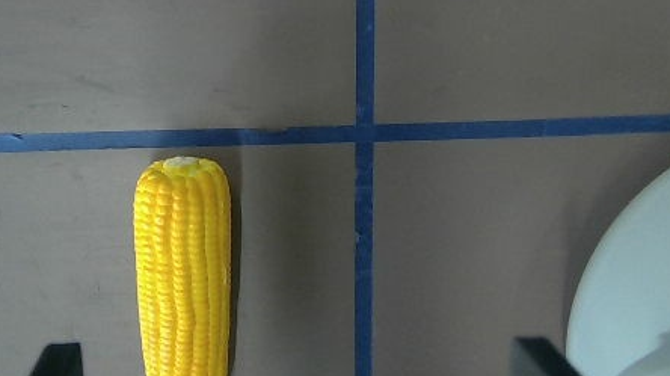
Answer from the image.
Query: Is the corn located at (183, 191) located on the left relative to the gripper in this image? Return JSON.
Result: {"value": true}
Query: Quick check: fingertips to the corn located at (183, 191), along the approach axis, how far, in meters? Return JSON.
Result: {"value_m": 0.181}
